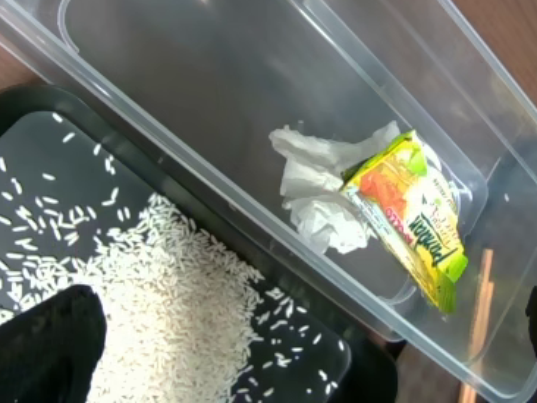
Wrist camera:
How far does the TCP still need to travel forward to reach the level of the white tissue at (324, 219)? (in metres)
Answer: 0.146 m.
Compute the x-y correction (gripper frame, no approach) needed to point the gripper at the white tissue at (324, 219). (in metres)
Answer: Right: 0.007 m, down: 0.082 m.
